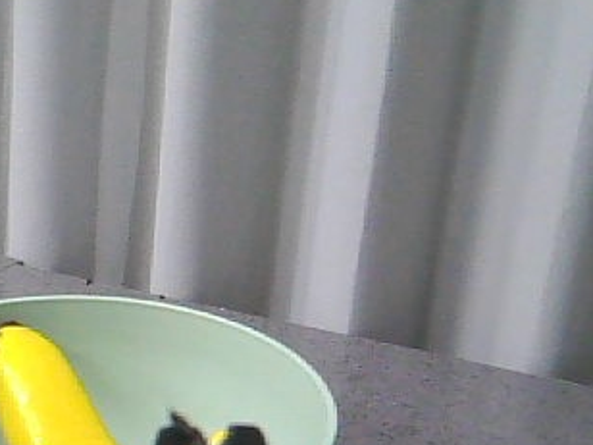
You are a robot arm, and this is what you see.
So how far away from us is the spot at pixel [139, 133] in this picture? Use a full sentence. -> The camera is separated from the spot at pixel [139, 133] by 30 inches.
Could you check which is nearer to the camera, the spot at pixel [422, 26] or the spot at pixel [230, 289]? Use a full sentence. -> Between the spot at pixel [422, 26] and the spot at pixel [230, 289], the one more in the foreground is the spot at pixel [422, 26].
What is the depth value of the spot at pixel [58, 27]? Use a full sentence. -> The distance between the lens and the spot at pixel [58, 27] is 29 inches.
By how much does the camera's distance to the spot at pixel [10, 253] exceed its distance to the spot at pixel [503, 168]? Use a full sentence. -> Along the viewing axis, the spot at pixel [10, 253] lies beyond the spot at pixel [503, 168] by 5 inches.
From the spot at pixel [58, 27], how far is the spot at pixel [139, 133]? Use a full sentence. -> distance from the spot at pixel [58, 27] to the spot at pixel [139, 133] is roughly 4 inches
dist the spot at pixel [422, 26] to the spot at pixel [230, 289]? Use a full sentence. -> Taking depth into account, the spot at pixel [422, 26] and the spot at pixel [230, 289] are 10 inches apart.
